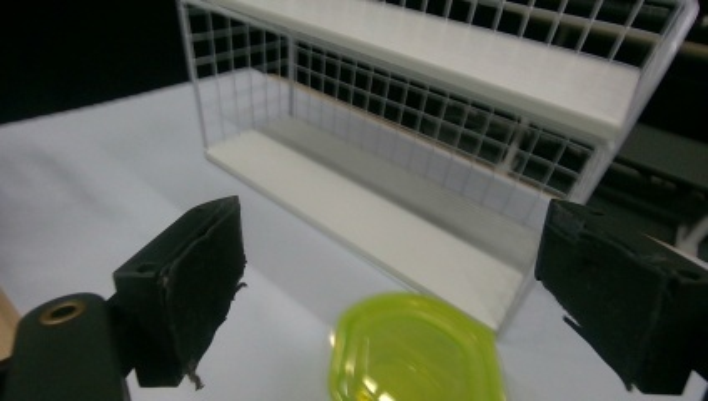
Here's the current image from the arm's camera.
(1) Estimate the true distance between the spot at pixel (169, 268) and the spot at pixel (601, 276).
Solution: About 8.0 cm.
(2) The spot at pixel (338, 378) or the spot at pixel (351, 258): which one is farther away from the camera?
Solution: The spot at pixel (351, 258) is deeper.
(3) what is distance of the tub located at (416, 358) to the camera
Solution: It's about 22.8 cm away.
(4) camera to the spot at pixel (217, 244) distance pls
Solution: The depth is 7.5 cm.
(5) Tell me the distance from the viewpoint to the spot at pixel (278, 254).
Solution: The spot at pixel (278, 254) sits about 35.4 cm away.
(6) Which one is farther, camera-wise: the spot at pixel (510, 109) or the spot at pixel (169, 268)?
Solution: The spot at pixel (510, 109) is the farther one.
